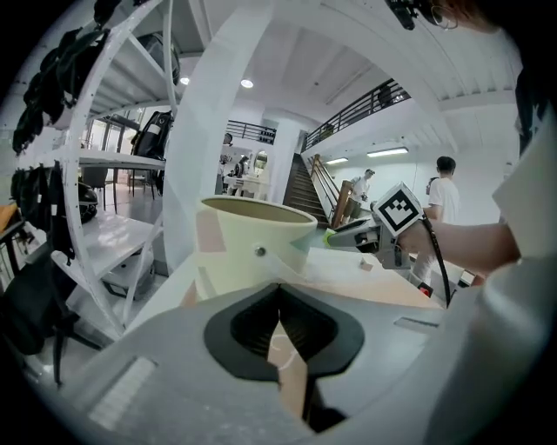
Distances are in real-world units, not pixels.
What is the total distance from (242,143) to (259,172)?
3262 mm

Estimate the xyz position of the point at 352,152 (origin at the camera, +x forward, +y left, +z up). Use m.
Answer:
(3.857, -2.540, 2.338)

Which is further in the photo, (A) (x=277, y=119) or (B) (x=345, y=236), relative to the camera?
(A) (x=277, y=119)

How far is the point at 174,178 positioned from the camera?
21.07 inches

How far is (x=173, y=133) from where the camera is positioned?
1.548 feet

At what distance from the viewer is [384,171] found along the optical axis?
9.292ft

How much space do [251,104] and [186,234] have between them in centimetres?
668.2

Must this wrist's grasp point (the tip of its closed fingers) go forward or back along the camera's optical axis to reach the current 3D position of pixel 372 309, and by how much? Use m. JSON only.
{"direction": "back", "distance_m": 0.054}

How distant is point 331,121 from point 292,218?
567.9 cm

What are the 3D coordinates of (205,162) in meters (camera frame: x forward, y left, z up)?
(0.559, 0.346, 0.284)

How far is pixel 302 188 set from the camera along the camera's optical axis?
425.5 cm

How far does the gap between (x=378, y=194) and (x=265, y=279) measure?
3969 millimetres

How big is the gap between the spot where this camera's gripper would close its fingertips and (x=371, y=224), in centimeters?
20.5

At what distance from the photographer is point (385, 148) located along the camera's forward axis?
2.570 metres

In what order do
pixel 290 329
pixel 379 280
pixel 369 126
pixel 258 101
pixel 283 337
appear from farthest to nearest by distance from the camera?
pixel 258 101 → pixel 369 126 → pixel 379 280 → pixel 283 337 → pixel 290 329

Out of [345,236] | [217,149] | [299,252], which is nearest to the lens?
[299,252]

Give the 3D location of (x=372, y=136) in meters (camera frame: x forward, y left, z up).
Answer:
(2.482, -2.332, 2.060)

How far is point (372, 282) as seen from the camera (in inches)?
14.27

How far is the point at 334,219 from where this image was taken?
10.517 ft

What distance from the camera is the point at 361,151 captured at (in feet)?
11.462

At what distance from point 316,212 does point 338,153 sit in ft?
8.378

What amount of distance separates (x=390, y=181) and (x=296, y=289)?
12.966 ft

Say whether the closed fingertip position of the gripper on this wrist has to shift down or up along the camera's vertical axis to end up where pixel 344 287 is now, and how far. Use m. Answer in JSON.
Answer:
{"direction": "down", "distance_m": 0.135}

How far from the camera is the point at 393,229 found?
175 mm

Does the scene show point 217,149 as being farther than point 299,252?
Yes

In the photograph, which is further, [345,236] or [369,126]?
[369,126]

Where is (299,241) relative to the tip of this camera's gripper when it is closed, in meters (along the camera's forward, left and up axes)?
(0.028, -0.016, 0.031)
